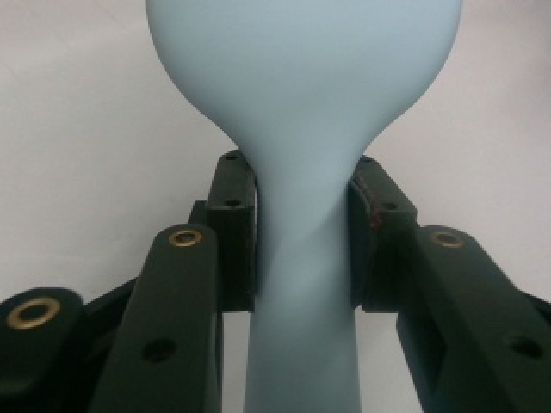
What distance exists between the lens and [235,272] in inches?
3.13

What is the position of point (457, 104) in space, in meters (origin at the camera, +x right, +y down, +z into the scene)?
(0.108, -0.061, 0.221)

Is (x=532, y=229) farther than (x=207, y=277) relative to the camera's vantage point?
Yes

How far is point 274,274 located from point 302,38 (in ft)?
0.163

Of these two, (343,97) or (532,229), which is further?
(532,229)

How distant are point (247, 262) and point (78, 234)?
10.0cm

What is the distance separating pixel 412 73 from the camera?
72 mm

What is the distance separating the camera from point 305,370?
7.7 cm

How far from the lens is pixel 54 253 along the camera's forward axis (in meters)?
0.143

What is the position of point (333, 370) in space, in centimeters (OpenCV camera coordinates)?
(1.2, 3.5, 7.8)

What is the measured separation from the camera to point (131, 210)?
156 mm

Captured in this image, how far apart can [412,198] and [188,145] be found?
112mm

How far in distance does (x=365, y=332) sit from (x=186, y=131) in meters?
0.120

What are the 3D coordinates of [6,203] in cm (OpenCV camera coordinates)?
(-10.8, -0.1, 14.7)

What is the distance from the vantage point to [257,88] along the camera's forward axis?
0.072m

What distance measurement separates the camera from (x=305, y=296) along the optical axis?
81 millimetres

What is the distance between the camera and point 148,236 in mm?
152

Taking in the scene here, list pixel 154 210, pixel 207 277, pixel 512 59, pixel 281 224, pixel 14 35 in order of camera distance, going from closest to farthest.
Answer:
pixel 207 277 < pixel 281 224 < pixel 154 210 < pixel 14 35 < pixel 512 59

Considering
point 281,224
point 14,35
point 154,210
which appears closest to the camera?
point 281,224

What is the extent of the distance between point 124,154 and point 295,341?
12.5cm

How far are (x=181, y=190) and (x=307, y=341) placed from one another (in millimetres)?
104

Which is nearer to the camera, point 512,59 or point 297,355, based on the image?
point 297,355

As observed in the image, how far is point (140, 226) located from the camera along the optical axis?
153mm
